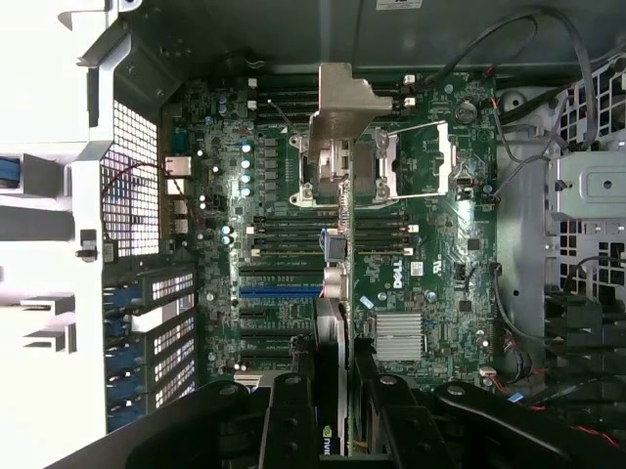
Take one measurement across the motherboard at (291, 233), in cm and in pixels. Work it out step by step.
Real size: about 30.5 cm
Endpoints: (173, 236), (495, 229)
Size in pixels = sqrt((495 - 173)^2 + (236 - 229)^2) = 322 px
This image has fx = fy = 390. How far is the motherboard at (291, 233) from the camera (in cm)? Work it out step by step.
Distance = focal length * real size / size in pixels = 390 * 30.5 / 322 = 36.9 cm
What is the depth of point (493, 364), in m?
0.363
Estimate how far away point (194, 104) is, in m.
0.375
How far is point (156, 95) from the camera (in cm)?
30.7
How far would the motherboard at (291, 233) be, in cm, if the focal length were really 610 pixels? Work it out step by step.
Distance = focal length * real size / size in pixels = 610 * 30.5 / 322 = 57.8 cm
